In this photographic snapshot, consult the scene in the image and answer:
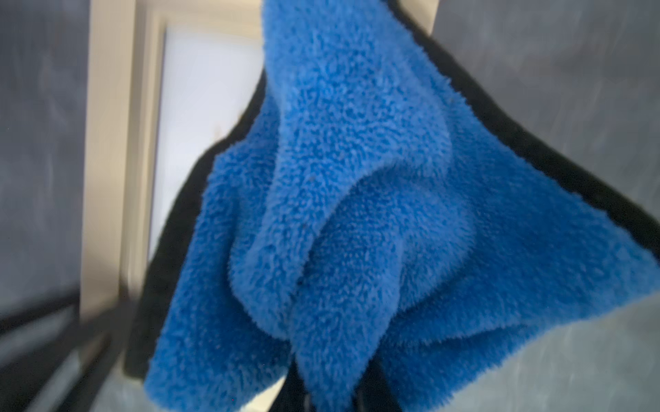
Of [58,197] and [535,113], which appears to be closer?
[535,113]

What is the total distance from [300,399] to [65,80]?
7.41 inches

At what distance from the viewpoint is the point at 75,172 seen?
133mm

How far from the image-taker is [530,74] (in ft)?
0.37

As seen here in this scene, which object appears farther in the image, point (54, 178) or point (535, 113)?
point (54, 178)

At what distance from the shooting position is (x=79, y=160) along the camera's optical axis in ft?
0.43

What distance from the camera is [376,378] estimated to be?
0.06 meters

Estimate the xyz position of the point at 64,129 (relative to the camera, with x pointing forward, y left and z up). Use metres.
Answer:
(0.130, 0.149, 0.039)

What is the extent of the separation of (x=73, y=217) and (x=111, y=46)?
93mm

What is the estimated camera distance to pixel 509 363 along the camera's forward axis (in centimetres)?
12.9

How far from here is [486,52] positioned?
11.2 centimetres

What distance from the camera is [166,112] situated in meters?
0.12

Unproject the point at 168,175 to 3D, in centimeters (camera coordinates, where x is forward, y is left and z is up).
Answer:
(12.9, 8.9, 1.5)

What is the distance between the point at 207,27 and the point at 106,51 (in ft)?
0.19

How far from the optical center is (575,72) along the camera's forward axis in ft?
0.36

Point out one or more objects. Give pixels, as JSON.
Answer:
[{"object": "cloth", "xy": [358, 178]}]

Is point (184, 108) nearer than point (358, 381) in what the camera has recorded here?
No
